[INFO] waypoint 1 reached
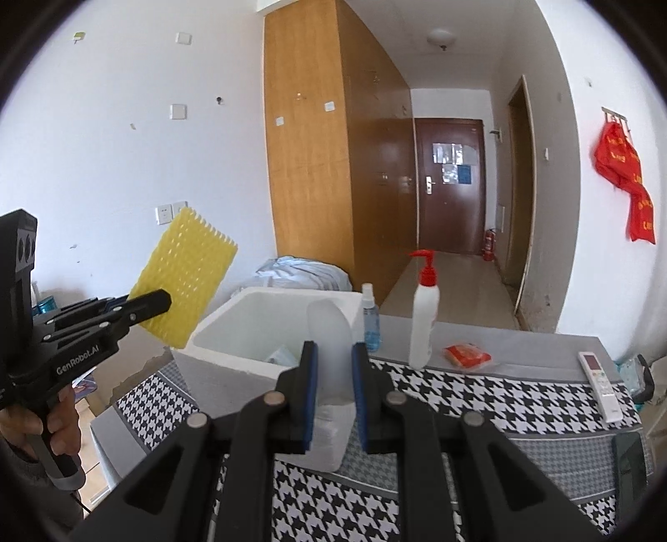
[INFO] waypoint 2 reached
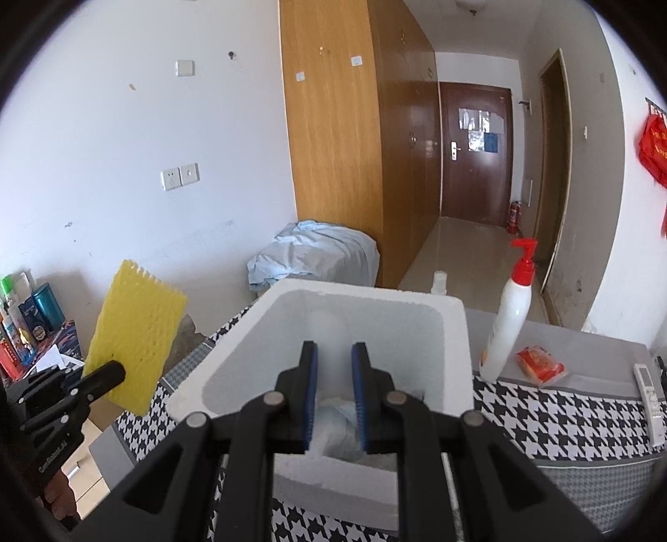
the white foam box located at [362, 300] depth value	22.2 cm
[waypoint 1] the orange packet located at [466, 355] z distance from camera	38.5 cm
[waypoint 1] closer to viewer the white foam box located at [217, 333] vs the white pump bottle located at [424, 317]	The white foam box
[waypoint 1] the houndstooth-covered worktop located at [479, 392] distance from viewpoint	33.1 cm
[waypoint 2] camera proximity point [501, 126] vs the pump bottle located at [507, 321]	The pump bottle located at [507, 321]
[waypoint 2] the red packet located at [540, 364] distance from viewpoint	27.1 cm
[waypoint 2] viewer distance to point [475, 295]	173.1 cm
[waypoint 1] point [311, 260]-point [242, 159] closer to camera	Point [242, 159]
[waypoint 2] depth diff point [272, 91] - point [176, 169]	28.5 cm
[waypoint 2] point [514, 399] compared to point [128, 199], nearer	Point [514, 399]
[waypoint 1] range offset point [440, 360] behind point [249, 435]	35.8 cm
